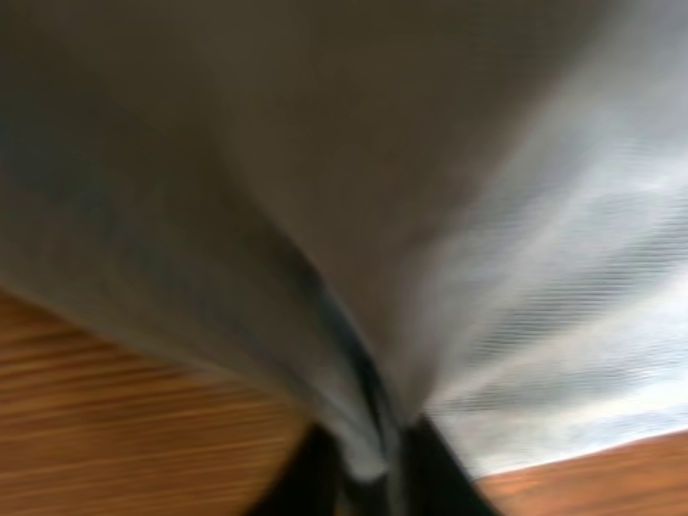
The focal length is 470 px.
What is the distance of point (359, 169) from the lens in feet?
0.229

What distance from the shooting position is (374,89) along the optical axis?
63 mm

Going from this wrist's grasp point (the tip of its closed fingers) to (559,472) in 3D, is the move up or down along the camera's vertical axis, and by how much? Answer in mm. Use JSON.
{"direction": "down", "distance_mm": 20}

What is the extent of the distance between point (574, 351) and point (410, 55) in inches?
2.48

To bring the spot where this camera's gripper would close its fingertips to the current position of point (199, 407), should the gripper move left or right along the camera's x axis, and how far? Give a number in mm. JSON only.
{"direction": "left", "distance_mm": 35}

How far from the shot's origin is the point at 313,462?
0.222 ft

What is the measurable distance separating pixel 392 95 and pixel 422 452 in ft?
0.172

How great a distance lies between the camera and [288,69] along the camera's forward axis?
62 millimetres

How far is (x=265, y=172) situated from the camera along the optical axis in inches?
2.74

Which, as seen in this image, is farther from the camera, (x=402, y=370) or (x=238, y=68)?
(x=402, y=370)

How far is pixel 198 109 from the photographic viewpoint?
6.4cm

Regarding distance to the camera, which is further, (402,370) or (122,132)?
(402,370)

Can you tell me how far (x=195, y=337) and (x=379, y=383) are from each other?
35 millimetres

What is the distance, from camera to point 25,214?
0.071m

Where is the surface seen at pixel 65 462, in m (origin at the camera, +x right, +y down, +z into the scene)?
(-0.061, 0.045, 0.106)

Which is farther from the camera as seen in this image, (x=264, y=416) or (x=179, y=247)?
(x=264, y=416)

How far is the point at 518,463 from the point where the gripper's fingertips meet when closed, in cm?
4.3

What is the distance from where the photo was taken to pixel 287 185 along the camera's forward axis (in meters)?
0.071

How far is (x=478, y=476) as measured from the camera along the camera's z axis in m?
0.113

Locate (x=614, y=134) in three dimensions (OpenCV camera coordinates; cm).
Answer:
(3.9, -1.8, 6.5)

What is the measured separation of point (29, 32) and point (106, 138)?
0.046ft

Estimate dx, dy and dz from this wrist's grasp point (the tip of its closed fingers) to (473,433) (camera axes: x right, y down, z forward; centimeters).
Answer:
(2.3, 0.6, 0.8)

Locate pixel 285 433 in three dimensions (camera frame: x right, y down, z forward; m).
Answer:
(-0.012, 0.038, 0.100)
